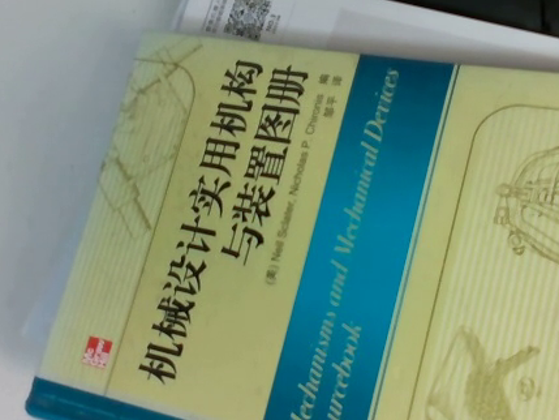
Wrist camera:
How far is pixel (459, 107) from where the picture was taken?
33.8 cm

Quick one: depth of the yellow-green book at pixel (321, 268)? If it isn't there, say 'can't see it'.
33.5 cm

